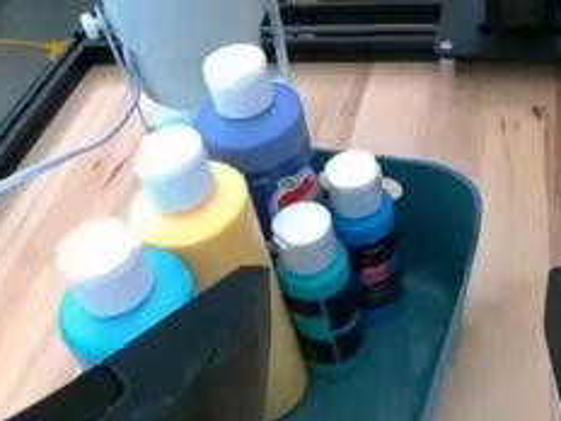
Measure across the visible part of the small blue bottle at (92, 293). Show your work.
Actual size: about 4.1 cm
Edges: (58, 317), (153, 250)
Size in pixels = sqrt((153 - 58)^2 + (317 - 250)^2) = 116 px
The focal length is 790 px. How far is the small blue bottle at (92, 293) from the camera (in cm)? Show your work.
Depth = focal length * actual size / size in pixels = 790 * 4.1 / 116 = 27.9 cm
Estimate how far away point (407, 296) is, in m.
0.44
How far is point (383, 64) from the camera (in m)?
0.61
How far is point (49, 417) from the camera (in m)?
0.07
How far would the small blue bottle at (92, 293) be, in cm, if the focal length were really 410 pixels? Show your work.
Depth = focal length * actual size / size in pixels = 410 * 4.1 / 116 = 14.5 cm
